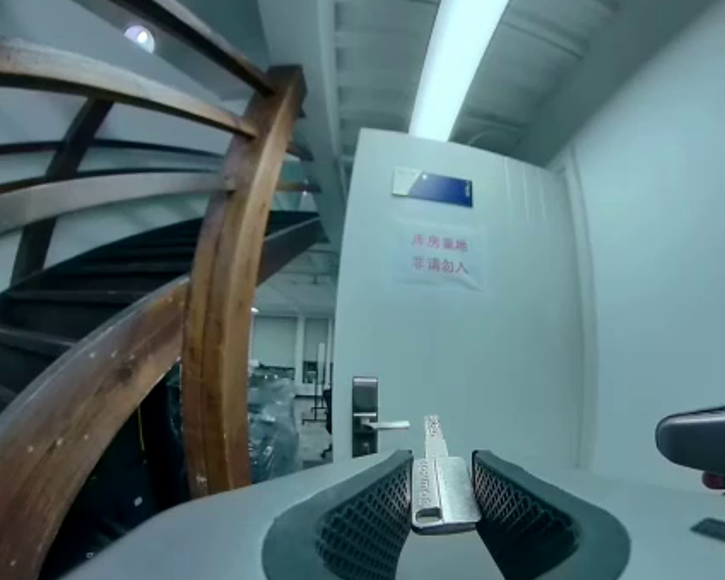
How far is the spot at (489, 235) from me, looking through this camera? 78.3cm.
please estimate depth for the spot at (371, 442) 63.9cm.
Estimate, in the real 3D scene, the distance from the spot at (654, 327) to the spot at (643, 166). 51.2cm.
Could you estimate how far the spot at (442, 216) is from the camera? 79.8cm.
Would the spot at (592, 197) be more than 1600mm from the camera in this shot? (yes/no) No.
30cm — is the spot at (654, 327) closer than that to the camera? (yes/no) No.
